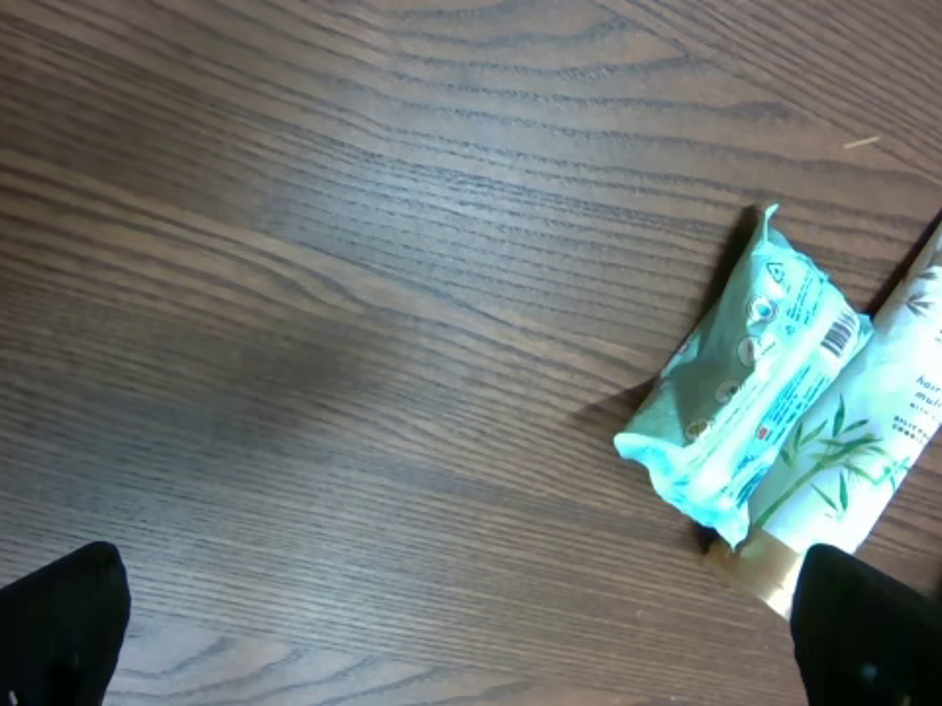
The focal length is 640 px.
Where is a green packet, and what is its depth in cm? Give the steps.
Position in the image: (772, 344)
Edges: (670, 502), (821, 273)
Span in the image = √((821 − 670)² + (502 − 273)²) = 274 px
Real span ≈ 11.7 cm
Depth = focal length × real span / span in the image = 640 × 11.7 / 274 = 27.3 cm
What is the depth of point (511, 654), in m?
0.298
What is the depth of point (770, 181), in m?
0.273
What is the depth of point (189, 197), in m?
0.223
